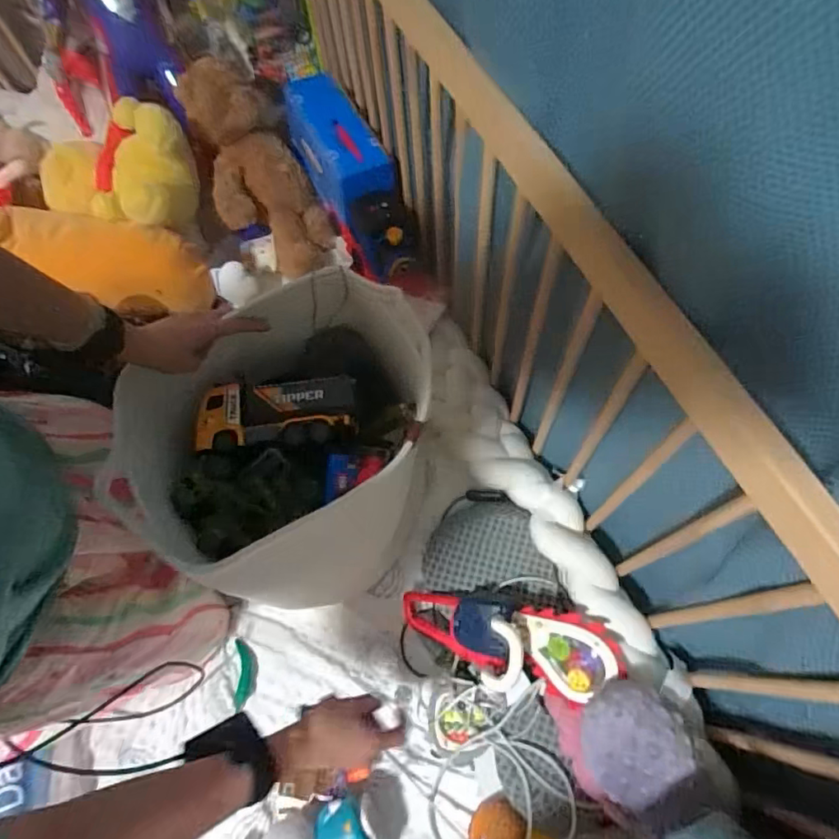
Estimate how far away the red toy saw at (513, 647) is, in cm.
69.5
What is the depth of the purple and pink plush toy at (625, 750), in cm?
59.0
